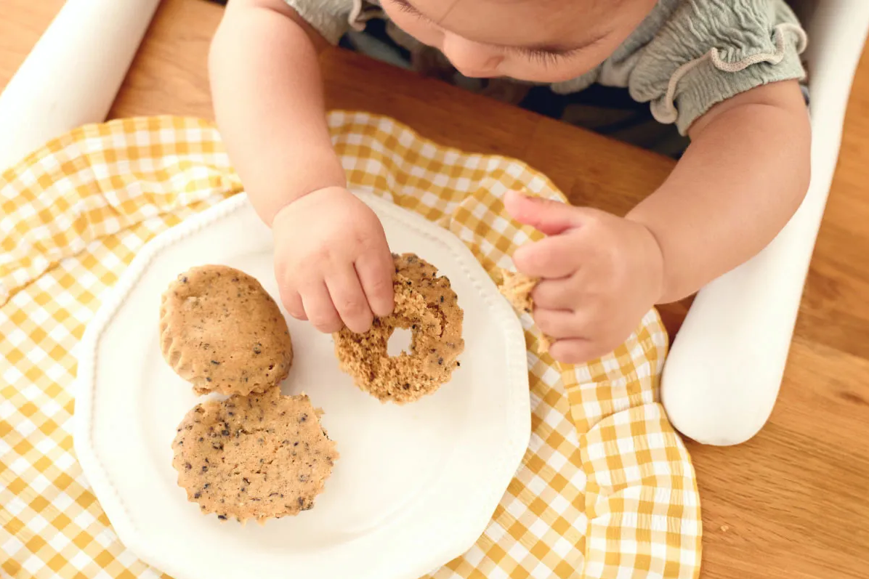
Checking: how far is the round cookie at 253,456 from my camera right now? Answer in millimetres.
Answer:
The depth is 476 millimetres.
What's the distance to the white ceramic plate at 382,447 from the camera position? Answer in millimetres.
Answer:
Approximately 499 millimetres.
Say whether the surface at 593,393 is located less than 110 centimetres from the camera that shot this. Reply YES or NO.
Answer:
YES
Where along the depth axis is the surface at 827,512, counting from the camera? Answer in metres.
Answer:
Roughly 0.494 metres.
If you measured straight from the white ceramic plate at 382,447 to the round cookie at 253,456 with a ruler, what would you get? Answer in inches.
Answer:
They're about 2.5 inches apart.
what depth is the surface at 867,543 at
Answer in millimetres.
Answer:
Estimated at 491 millimetres.
